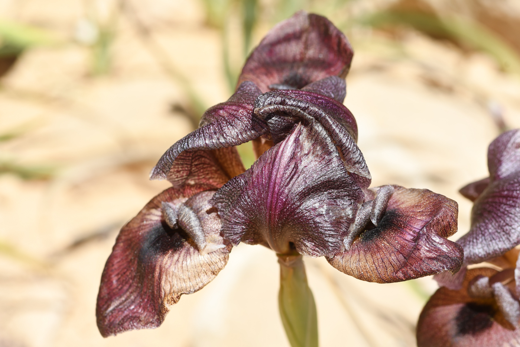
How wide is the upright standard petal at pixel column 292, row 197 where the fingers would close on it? 29 millimeters
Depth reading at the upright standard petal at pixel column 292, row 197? 146 millimeters
